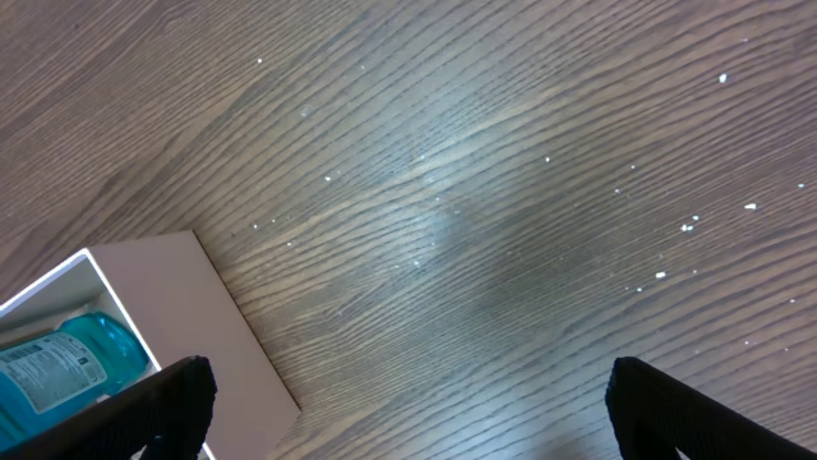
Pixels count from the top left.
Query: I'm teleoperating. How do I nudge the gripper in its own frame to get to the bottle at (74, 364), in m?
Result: left by 0.264 metres, down by 0.163 metres and forward by 0.178 metres
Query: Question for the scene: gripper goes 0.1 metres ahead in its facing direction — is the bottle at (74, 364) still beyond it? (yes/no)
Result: yes
